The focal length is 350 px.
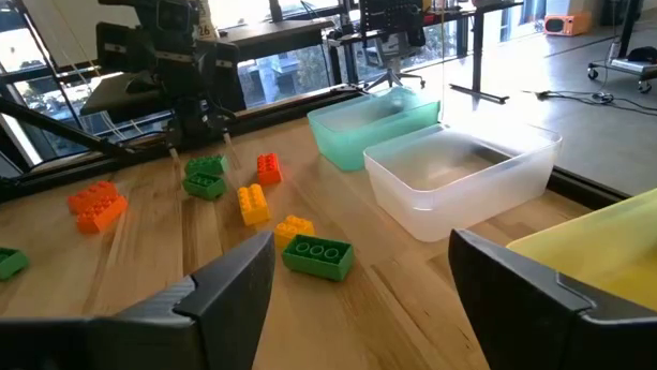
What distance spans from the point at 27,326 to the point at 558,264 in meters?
0.304

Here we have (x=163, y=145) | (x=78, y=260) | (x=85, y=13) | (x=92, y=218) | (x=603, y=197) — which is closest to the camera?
(x=603, y=197)

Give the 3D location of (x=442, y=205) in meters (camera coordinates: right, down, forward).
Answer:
(0.107, 0.019, 0.325)

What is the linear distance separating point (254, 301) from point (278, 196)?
0.403 m

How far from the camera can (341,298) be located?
30.8 centimetres

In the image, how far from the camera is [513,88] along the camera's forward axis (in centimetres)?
331.8

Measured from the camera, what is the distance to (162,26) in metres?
0.510

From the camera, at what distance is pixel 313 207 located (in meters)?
0.447

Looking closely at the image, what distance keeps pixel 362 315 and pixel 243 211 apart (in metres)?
0.207

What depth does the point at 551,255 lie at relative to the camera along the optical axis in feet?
0.818

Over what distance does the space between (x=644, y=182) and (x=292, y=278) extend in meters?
2.213

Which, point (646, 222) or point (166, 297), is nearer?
point (166, 297)

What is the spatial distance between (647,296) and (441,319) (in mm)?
155

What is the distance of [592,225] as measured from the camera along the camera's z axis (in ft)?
0.824

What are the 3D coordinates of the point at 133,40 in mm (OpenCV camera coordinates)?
(-279, -207, 495)

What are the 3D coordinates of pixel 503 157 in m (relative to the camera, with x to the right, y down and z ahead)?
(0.224, -0.036, 0.441)

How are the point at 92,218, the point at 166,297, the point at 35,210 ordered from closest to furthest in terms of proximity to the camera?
the point at 166,297, the point at 92,218, the point at 35,210

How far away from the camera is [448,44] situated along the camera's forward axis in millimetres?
3691

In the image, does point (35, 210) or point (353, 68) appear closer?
point (35, 210)

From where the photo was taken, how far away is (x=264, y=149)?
2.130 feet

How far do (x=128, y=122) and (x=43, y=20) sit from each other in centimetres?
235.7

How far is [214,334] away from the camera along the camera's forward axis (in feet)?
0.215

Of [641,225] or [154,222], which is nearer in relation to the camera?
[641,225]
